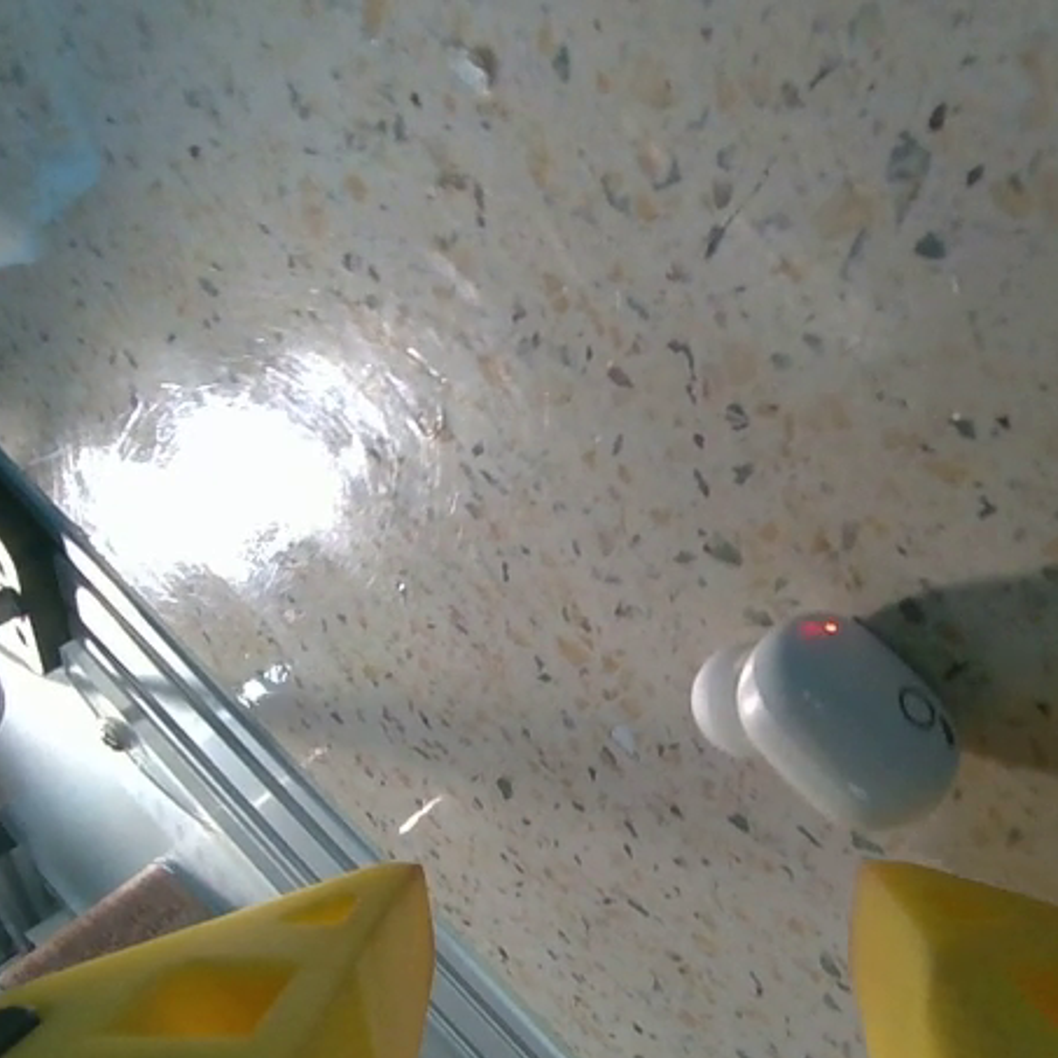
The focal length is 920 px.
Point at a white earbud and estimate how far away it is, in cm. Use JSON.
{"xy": [818, 699], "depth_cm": 7.9}
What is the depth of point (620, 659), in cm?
11.5
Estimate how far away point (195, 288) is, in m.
0.14
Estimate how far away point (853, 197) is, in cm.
7.0
